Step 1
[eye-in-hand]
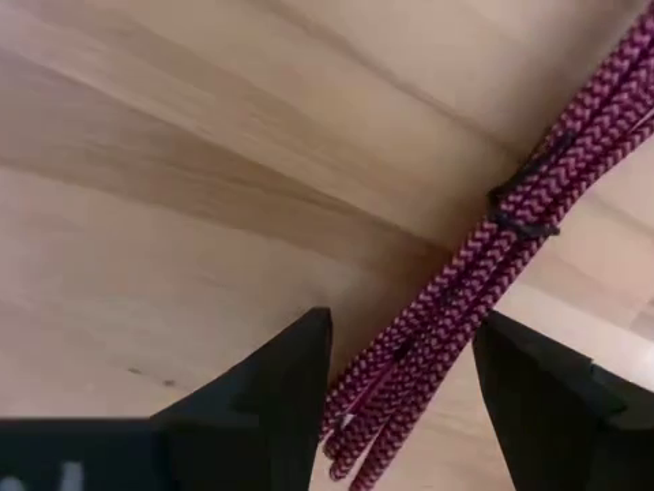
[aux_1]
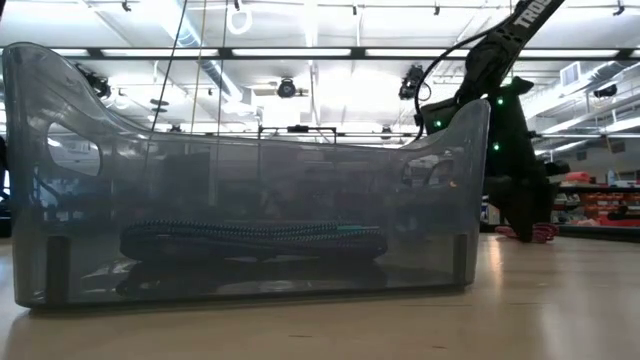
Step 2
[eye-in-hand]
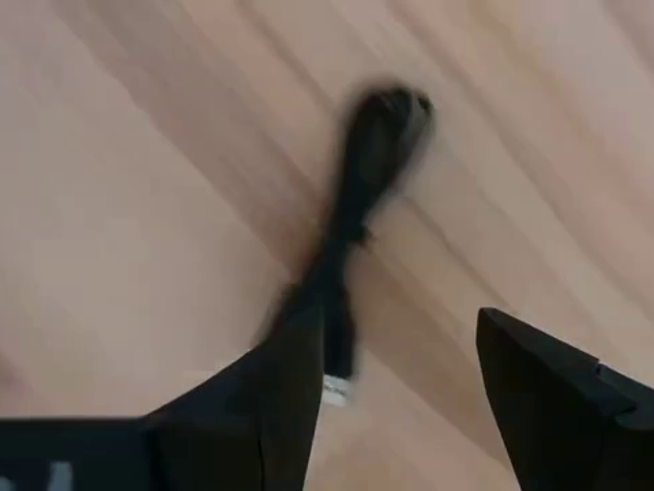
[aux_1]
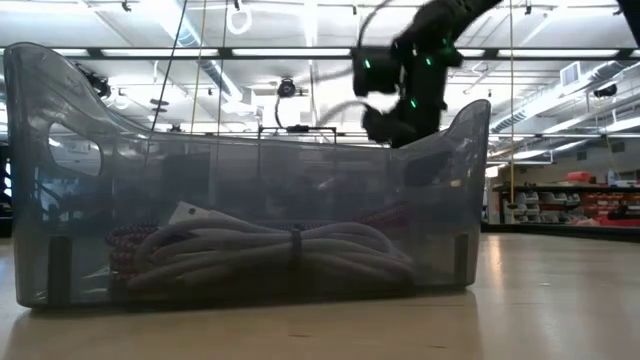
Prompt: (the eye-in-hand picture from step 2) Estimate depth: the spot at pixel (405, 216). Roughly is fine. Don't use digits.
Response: Seven inches

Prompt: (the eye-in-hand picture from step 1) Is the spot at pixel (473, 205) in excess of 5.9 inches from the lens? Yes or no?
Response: No

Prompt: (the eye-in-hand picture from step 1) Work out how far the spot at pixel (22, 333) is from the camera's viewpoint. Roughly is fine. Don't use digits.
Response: Four inches

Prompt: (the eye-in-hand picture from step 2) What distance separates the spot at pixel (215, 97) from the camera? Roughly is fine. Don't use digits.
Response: Seven inches

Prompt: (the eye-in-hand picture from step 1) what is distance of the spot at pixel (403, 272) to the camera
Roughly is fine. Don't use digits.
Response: Four inches

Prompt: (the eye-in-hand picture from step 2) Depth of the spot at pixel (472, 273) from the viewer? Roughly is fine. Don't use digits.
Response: Seven inches

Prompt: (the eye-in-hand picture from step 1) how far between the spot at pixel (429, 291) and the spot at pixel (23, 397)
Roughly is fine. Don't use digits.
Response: Four inches

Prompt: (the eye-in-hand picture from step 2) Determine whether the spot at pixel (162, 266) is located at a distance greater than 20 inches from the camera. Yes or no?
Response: No

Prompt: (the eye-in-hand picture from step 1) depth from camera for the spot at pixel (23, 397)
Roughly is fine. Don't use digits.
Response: Four inches

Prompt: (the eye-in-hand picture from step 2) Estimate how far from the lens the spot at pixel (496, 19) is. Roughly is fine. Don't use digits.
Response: Six inches

